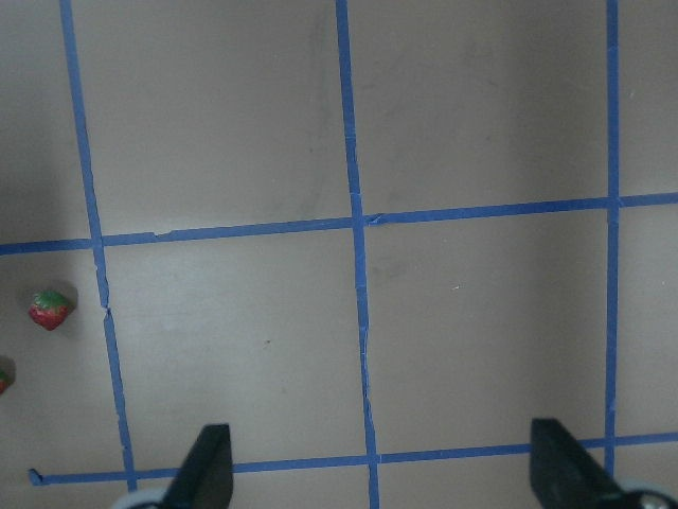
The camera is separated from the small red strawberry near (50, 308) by 441 millimetres.
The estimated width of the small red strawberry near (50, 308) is 32 millimetres.
